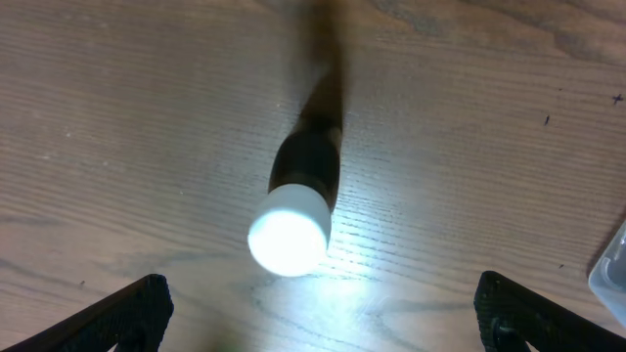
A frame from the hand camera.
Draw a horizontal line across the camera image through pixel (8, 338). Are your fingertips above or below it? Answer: above
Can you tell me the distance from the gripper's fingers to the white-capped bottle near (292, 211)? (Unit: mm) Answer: 28
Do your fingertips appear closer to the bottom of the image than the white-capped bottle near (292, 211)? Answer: yes
